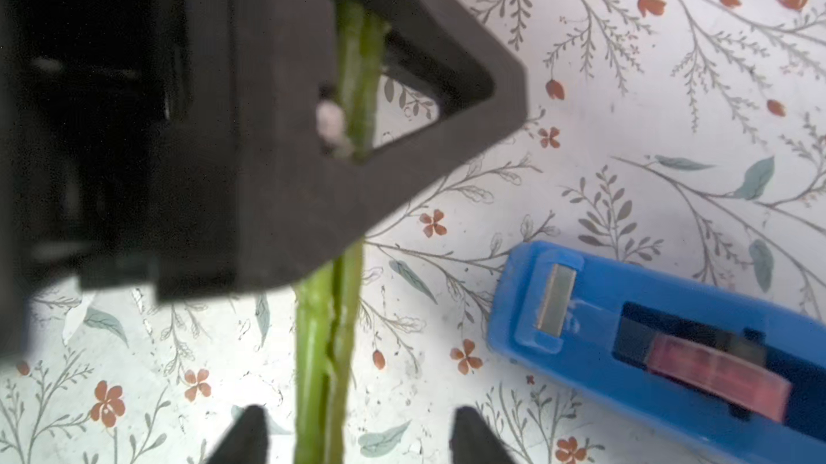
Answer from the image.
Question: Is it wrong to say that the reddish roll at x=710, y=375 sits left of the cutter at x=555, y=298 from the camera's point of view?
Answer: Yes.

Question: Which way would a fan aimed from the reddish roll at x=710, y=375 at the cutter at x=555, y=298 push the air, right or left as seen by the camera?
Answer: Left.

